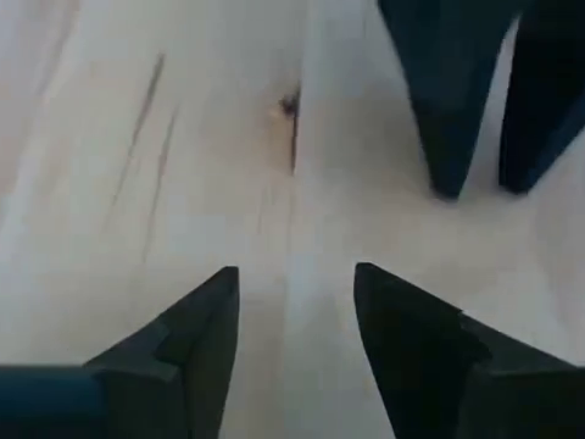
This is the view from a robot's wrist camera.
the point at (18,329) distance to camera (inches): 4.1
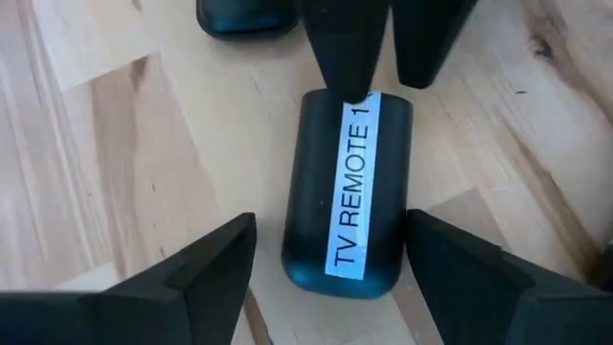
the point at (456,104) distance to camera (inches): 4.2
